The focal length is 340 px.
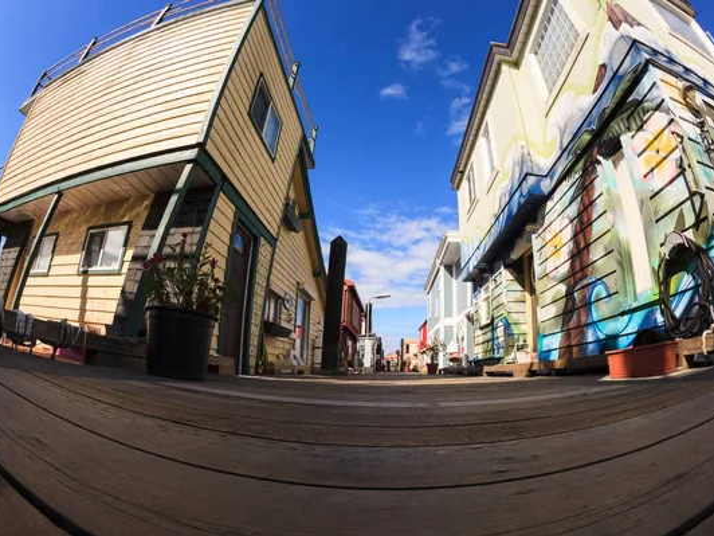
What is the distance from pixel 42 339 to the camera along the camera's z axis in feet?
8.45

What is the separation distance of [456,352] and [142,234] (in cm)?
1153

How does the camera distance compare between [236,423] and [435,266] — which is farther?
[435,266]

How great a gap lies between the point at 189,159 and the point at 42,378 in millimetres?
3261

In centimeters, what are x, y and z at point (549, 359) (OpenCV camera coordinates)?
(293, 139, 500)

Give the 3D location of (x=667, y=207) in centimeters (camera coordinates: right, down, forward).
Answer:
(296, -57, 307)

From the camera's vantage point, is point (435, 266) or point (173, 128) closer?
point (173, 128)

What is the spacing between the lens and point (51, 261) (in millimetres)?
5620

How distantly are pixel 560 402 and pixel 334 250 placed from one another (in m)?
5.32

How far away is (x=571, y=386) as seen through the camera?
253cm

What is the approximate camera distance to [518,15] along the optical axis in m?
6.07

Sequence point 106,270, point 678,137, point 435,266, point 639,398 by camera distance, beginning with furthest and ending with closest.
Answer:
point 435,266
point 106,270
point 678,137
point 639,398

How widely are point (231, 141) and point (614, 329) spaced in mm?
5318

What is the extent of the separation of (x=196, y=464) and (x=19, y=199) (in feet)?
25.7

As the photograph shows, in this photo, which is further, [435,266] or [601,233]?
[435,266]

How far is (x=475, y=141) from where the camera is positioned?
9104 mm

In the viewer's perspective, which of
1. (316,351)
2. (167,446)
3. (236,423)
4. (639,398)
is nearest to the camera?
(167,446)

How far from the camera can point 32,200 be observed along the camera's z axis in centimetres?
582

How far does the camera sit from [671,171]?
9.93ft

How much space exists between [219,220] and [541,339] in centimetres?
520

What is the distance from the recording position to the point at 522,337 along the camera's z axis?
6417mm

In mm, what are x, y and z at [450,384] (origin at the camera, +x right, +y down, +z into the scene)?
(968, 1203, 3442)

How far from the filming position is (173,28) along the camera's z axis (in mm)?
5702
